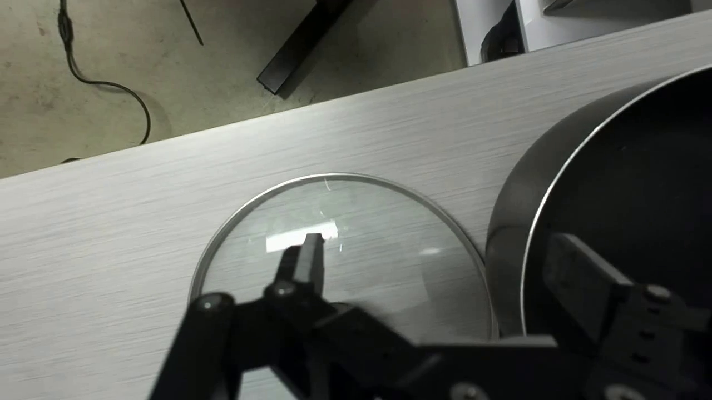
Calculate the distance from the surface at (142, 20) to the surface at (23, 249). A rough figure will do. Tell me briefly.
Just about 107 centimetres.
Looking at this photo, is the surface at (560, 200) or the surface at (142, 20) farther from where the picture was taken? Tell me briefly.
The surface at (142, 20), I'd say.
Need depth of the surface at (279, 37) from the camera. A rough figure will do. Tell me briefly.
117 centimetres.
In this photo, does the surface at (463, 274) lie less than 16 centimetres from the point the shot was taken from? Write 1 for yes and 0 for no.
0
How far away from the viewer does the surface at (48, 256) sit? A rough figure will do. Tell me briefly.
34 centimetres, roughly.
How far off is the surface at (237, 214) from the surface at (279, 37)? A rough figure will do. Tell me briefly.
Roughly 98 centimetres in a straight line.
